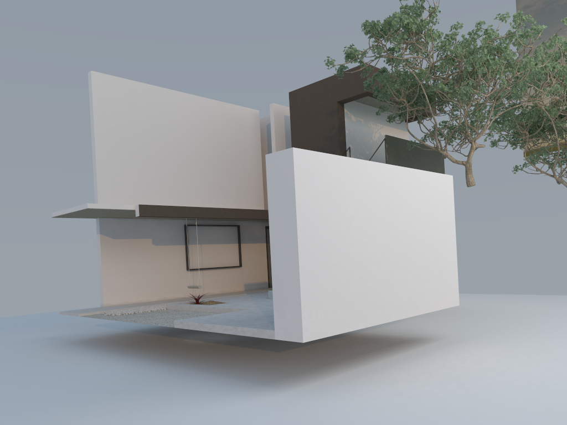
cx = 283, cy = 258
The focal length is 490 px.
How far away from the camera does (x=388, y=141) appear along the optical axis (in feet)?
41.7

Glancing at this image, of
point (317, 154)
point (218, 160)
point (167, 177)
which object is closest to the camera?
point (317, 154)

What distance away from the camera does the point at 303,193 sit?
599cm

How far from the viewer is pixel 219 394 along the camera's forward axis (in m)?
6.14

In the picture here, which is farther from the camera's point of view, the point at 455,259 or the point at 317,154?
the point at 455,259

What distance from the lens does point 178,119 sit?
13.7m

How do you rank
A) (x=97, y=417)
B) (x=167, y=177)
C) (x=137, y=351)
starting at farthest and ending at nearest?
(x=167, y=177)
(x=137, y=351)
(x=97, y=417)

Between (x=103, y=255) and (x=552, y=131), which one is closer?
(x=103, y=255)

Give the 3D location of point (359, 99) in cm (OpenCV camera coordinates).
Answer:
(212, -442, 1359)

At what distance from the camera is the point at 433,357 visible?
7588 mm

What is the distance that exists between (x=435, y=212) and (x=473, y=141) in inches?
131

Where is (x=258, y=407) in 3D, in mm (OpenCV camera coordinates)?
(-285, 1685, 5531)

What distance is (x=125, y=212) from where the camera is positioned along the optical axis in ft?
36.2

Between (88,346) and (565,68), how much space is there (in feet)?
43.8

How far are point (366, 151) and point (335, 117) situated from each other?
1.50m

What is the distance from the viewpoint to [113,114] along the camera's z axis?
12.4 meters

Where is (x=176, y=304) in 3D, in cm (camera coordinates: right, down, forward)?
(-238, 102, 1084)

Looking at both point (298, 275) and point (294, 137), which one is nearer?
point (298, 275)

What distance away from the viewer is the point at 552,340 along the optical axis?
8.48 meters

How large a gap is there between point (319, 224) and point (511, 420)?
3031mm

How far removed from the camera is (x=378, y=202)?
7.14 metres

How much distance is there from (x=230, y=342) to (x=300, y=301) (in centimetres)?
446

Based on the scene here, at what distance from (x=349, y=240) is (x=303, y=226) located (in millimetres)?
927
